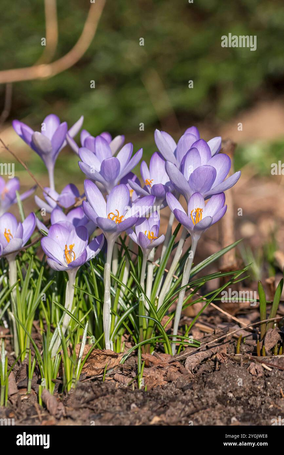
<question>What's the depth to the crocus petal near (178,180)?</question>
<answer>39.8cm or so.</answer>
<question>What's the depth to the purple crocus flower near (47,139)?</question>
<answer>45.5cm or so.</answer>
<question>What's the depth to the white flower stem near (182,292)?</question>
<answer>42.8cm or so.</answer>
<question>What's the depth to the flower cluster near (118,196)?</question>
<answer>40.7cm or so.</answer>
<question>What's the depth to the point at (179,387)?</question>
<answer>41.9cm or so.</answer>
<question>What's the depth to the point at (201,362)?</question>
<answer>44.5cm or so.</answer>
